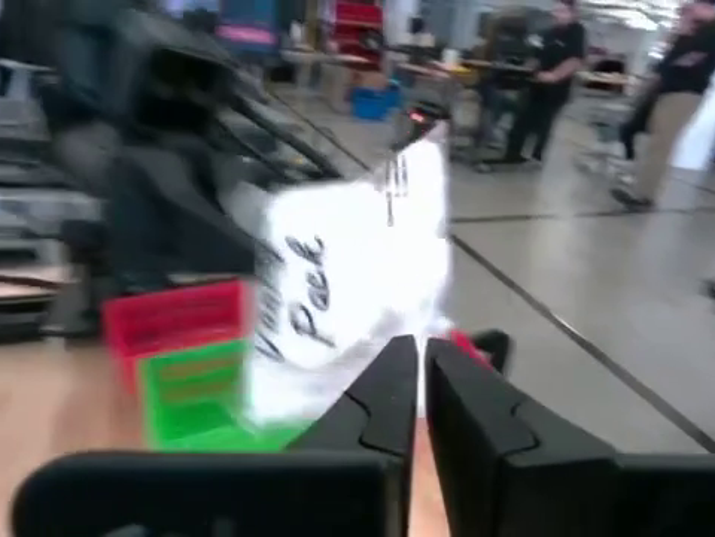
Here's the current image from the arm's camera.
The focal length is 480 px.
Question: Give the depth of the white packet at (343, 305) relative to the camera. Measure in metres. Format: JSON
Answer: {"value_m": 0.156}

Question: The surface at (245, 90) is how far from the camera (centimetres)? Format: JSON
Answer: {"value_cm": 26.0}

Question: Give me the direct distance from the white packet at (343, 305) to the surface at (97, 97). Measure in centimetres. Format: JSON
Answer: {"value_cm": 20.3}

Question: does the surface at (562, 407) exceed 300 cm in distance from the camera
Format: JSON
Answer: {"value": false}

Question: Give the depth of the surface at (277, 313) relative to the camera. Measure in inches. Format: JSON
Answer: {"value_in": 6.7}

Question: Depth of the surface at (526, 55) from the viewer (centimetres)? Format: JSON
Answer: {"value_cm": 453.1}

